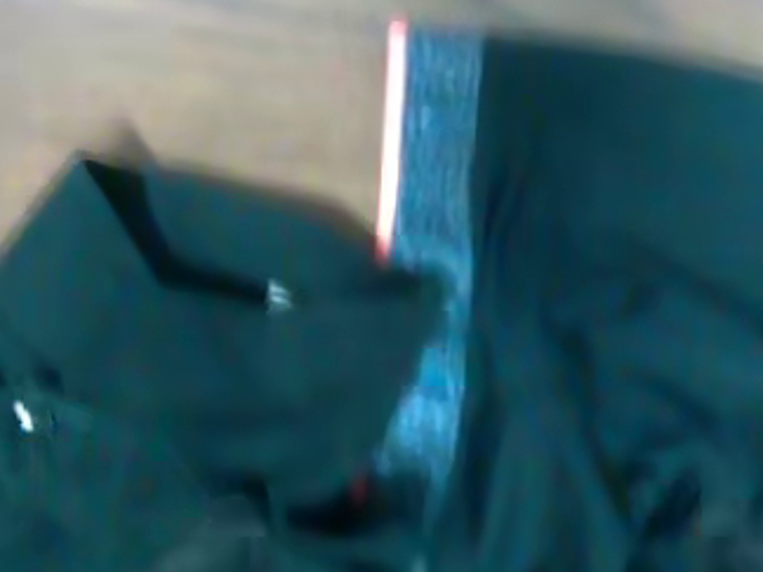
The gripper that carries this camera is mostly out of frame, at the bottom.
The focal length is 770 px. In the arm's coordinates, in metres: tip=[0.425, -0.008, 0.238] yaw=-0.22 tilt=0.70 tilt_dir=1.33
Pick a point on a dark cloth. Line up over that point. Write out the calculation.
Dark cloth: at (154, 551)
Where the gripper would land: (470, 497)
Error right in the picture ≈ -0.113 m
Error up in the picture ≈ -0.019 m
Picture right, in the arm's axes = (cos(yaw), sin(yaw)) = (cos(-0.22), sin(-0.22)) = (0.976, -0.218)
Picture up, in the arm's axes = (-sin(yaw), cos(yaw)) = (0.218, 0.976)
Move = error right · picture right + error up · picture up = -0.113 · (0.976, -0.218) + (-0.019) · (0.218, 0.976) = (-0.114, 0.006) m
Target = tip + move = (0.425, -0.008) + (-0.114, 0.006) = (0.311, -0.002) m
Distance to move = √((-0.114)² + 0.006²) = 0.114 m
Lined up to begin with (within 0.02 m)? 0.114 ≥ 0.02, so no
